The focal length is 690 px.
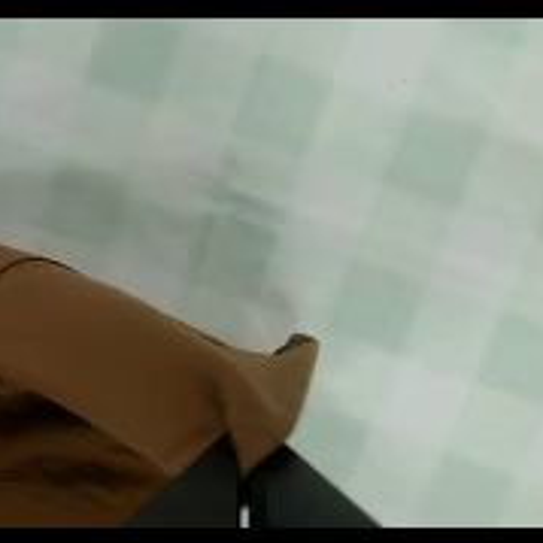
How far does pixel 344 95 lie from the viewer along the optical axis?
341 millimetres

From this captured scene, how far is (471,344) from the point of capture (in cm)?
34.9

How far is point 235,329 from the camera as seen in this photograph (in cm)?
35.5

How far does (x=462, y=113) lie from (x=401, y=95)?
0.098 feet

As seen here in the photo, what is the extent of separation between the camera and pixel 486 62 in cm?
33.7

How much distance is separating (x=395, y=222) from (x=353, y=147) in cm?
4.2

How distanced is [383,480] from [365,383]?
0.05m

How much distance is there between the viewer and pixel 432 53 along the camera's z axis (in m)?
0.34

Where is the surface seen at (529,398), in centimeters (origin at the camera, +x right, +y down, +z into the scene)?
(12.8, 6.4, 35.0)

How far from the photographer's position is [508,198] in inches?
13.48

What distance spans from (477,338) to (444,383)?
1.10 inches

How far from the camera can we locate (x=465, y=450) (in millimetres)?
354

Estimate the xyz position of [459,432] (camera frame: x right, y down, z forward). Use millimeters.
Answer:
(95, 82, 354)

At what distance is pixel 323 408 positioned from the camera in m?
0.36

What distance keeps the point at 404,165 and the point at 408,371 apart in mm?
102

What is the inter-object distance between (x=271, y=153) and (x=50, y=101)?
11.3 cm

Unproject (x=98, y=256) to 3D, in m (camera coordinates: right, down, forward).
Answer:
(-0.089, -0.008, 0.355)

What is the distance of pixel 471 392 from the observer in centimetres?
35.1
